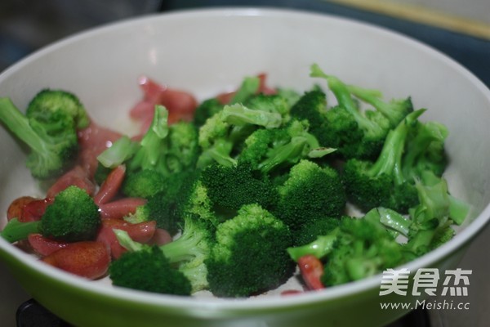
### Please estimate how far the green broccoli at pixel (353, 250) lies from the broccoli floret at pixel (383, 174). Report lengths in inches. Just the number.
3.3

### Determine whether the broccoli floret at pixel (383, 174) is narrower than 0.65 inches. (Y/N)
N

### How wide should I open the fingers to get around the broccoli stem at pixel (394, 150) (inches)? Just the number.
0.5

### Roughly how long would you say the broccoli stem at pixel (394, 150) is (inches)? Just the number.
1.6

